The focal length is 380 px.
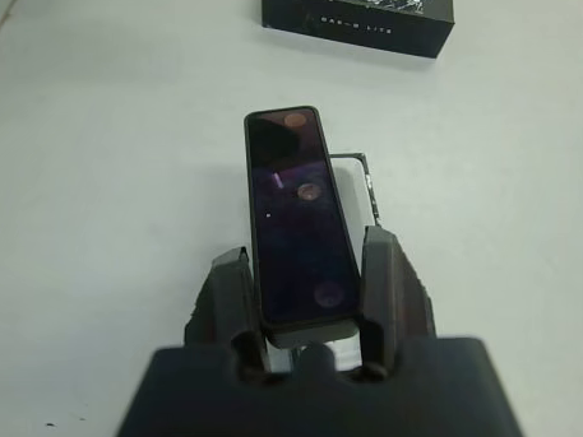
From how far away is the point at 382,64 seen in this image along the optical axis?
0.803 ft

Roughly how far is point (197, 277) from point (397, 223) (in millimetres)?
106

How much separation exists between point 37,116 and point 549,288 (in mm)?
283

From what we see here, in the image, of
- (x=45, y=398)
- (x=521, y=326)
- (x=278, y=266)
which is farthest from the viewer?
(x=521, y=326)

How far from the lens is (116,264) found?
0.596ft

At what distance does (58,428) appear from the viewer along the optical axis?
5.99 inches

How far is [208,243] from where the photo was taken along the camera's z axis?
0.189 metres

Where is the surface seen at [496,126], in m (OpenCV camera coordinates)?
(0.127, -0.057, 0.231)

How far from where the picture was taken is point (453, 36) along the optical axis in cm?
25.9

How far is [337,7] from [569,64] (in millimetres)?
169

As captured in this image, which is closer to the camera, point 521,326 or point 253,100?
point 521,326

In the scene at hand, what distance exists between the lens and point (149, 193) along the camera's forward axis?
19.8 cm

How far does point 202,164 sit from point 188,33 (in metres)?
0.089

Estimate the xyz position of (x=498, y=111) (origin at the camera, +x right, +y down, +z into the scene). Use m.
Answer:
(0.130, -0.068, 0.236)

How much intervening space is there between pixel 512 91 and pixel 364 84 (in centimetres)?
9.9

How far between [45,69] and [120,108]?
4.8 centimetres

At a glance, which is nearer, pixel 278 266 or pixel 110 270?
pixel 278 266

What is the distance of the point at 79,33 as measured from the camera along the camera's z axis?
0.775ft

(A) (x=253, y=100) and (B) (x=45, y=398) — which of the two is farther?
(A) (x=253, y=100)

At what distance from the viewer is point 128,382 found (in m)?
0.161

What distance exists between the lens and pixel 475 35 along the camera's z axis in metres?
0.262

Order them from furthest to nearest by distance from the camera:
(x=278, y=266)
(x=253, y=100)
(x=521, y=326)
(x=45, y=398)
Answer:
1. (x=253, y=100)
2. (x=521, y=326)
3. (x=45, y=398)
4. (x=278, y=266)

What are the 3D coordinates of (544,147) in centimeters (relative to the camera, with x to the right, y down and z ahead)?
(15.7, -4.5, 22.8)
